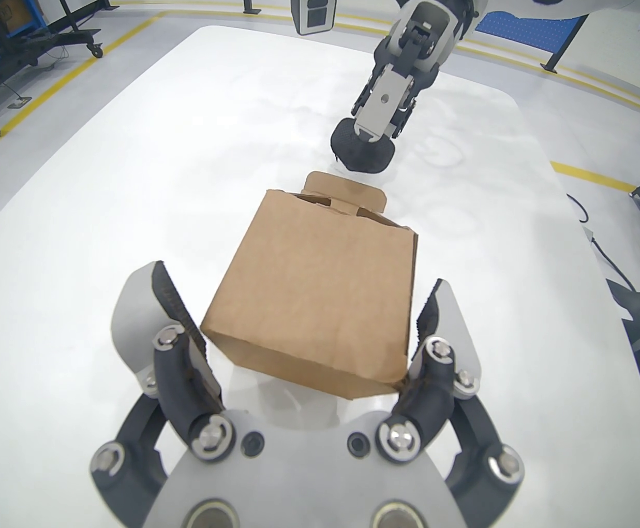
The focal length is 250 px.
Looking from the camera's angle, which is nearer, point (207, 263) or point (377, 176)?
point (207, 263)

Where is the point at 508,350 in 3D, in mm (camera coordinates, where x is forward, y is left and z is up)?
(191, -148, -67)

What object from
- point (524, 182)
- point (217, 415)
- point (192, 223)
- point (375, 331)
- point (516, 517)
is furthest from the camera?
point (524, 182)

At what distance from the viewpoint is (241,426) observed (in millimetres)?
58

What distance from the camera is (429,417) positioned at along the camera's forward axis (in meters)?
0.07

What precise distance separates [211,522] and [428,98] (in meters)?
0.50

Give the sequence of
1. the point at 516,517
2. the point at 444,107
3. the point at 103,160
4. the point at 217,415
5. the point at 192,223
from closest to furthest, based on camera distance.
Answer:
the point at 217,415
the point at 516,517
the point at 192,223
the point at 103,160
the point at 444,107

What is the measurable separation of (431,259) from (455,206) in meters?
0.08

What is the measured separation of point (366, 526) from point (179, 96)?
0.42 metres

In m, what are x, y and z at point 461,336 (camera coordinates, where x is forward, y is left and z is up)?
(0.095, -0.054, -0.028)

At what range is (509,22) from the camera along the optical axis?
2.19 m

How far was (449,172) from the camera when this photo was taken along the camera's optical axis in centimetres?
29.7

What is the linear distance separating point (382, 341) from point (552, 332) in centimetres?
20.6

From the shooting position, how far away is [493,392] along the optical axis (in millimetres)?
172

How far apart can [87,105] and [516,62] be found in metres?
3.55

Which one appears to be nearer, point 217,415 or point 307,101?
point 217,415

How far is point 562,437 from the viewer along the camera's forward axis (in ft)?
0.53

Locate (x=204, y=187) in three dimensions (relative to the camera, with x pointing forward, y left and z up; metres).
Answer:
(0.231, 0.110, 0.073)

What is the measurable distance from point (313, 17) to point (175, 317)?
266 millimetres

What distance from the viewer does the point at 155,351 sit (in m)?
0.07

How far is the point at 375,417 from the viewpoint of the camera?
2.47 inches

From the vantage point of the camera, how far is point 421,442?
0.197 feet

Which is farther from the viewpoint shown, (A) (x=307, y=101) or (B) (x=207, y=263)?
(A) (x=307, y=101)
